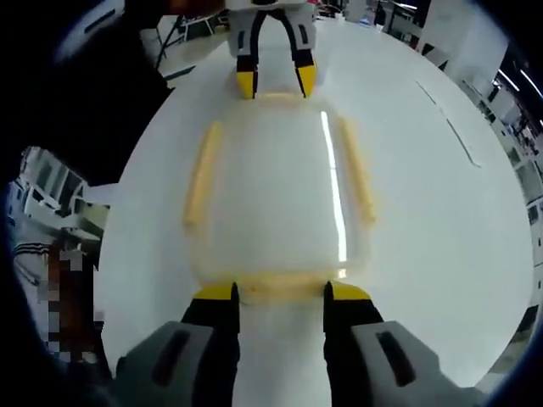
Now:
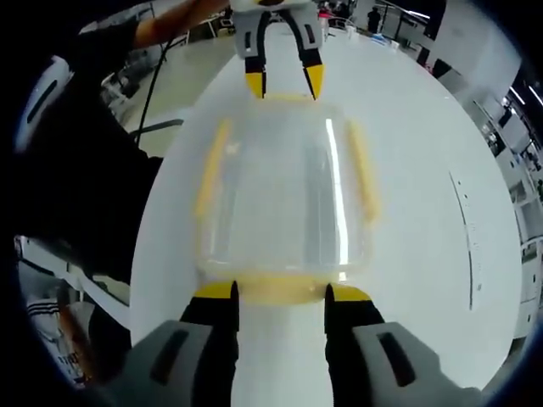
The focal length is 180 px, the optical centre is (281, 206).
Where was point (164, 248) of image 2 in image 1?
[195, 89]
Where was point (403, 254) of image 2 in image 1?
[377, 91]
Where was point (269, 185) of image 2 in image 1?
[274, 62]
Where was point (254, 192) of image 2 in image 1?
[265, 64]
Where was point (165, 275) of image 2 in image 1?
[192, 99]
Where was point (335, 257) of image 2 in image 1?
[323, 81]
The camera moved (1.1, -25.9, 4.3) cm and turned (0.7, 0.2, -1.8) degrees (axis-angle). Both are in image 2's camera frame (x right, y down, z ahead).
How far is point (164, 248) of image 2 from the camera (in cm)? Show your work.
In image 1: (195, 89)
Lens distortion: too large to triangulate
Estimated depth ~ 19.4 cm
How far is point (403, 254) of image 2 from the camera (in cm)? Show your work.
In image 1: (377, 91)
Lens distortion: too large to triangulate
Estimated depth ~ 19.3 cm
